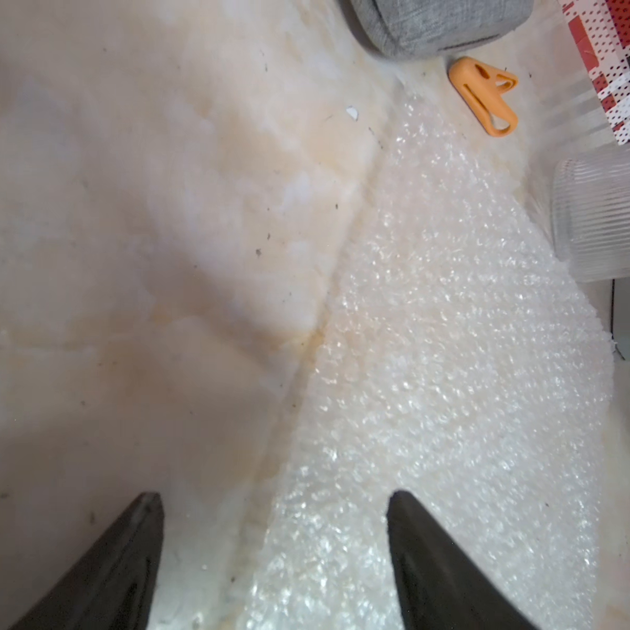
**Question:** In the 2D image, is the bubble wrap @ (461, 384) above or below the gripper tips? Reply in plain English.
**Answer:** The bubble wrap @ (461, 384) appears above the gripper tips in the 2D image.

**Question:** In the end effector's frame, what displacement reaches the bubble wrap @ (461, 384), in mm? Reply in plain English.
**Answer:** It's 100 mm right, 27 mm down and 87 mm forward in the gripper's frame.

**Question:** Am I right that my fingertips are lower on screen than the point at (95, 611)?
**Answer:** Nope.

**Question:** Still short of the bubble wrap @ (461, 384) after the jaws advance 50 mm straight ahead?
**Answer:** yep

